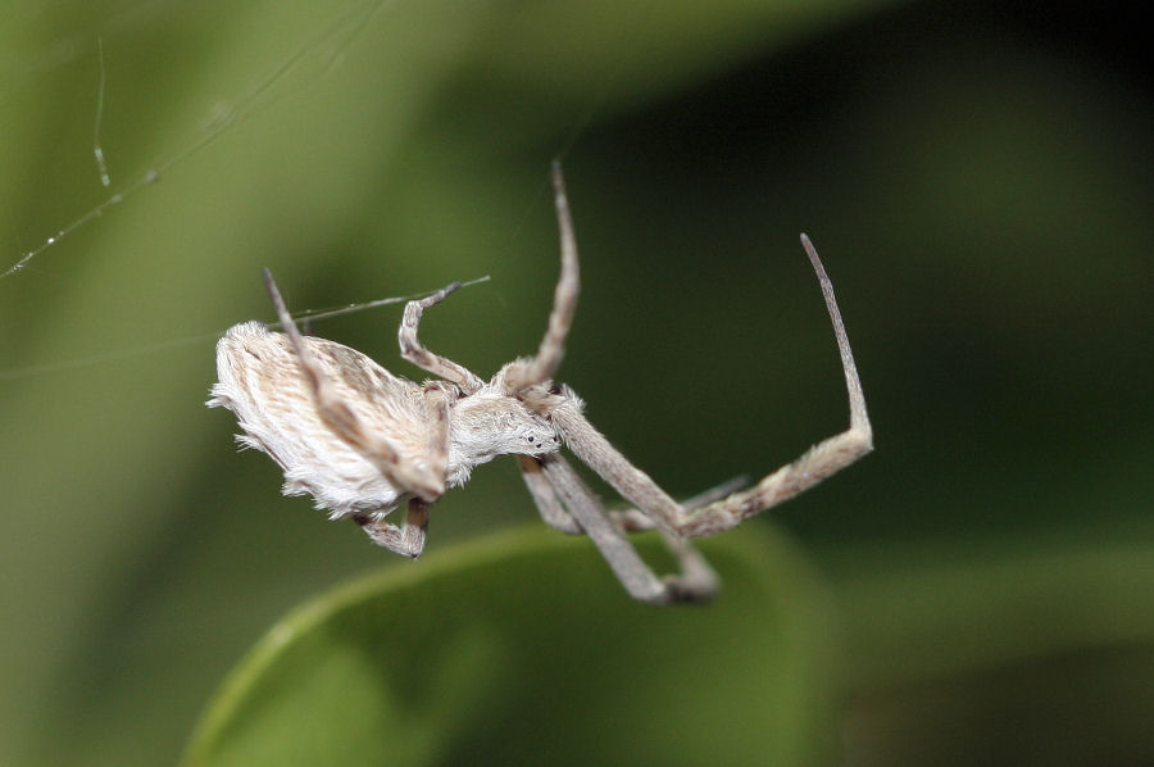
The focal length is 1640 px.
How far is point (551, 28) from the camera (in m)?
0.03
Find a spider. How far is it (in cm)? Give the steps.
Position in the image: (480, 423)
Opposite edges: (213, 393), (864, 454)
Span in the image = sqrt((864 - 213)^2 + (454 - 393)^2) = 654 px
Real span: about 1.1 cm
Depth = focal length * real span / span in the image = 1640 * 1.1 / 654 = 2.8 cm
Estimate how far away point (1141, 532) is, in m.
0.03
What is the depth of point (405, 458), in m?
0.03
